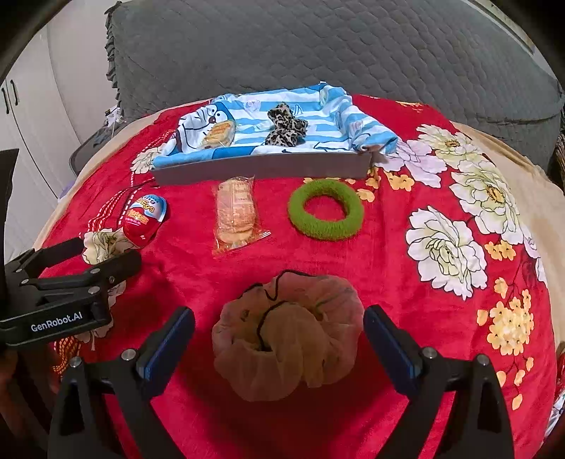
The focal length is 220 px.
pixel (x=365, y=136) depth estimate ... 228 millimetres
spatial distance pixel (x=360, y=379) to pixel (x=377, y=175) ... 222 millimetres
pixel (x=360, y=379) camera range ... 122 millimetres
